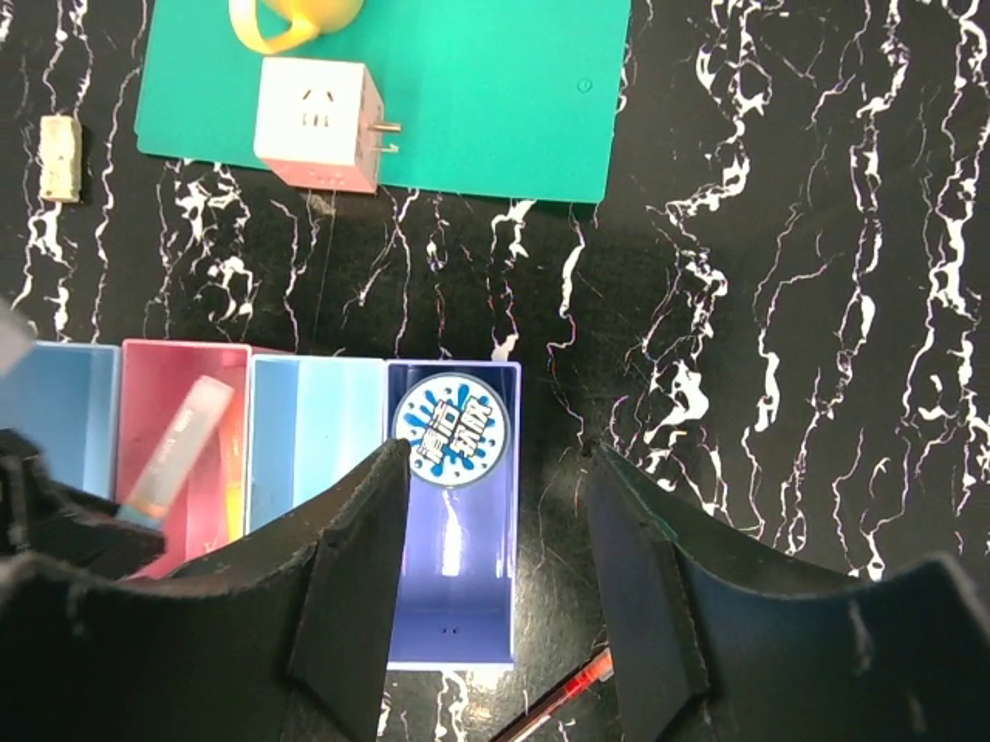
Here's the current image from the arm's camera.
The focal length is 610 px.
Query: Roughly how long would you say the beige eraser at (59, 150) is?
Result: 0.06m
